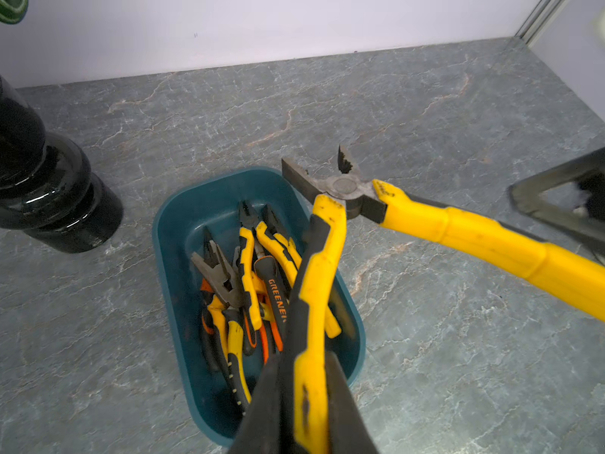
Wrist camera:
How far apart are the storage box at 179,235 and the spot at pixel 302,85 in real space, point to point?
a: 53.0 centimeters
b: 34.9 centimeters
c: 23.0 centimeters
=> b: 34.9 centimeters
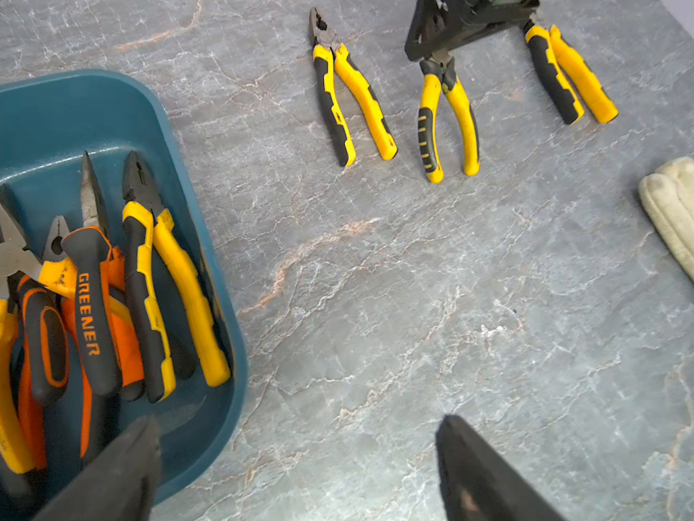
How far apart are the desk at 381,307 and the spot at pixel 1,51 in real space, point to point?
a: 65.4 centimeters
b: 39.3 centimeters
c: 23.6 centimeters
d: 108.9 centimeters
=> b: 39.3 centimeters
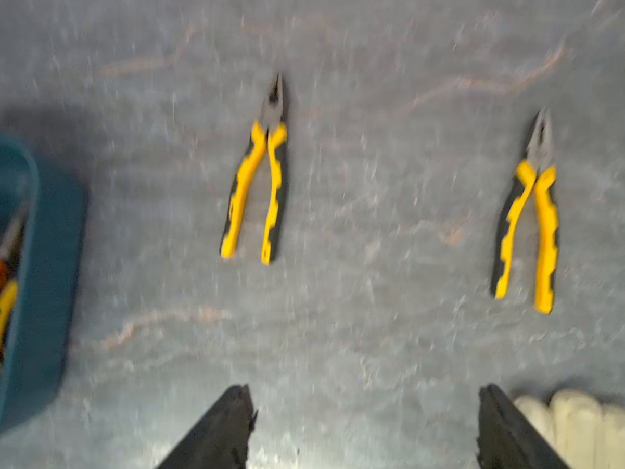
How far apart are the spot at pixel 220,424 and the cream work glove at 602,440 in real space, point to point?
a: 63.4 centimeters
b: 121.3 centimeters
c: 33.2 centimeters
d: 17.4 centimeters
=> c: 33.2 centimeters
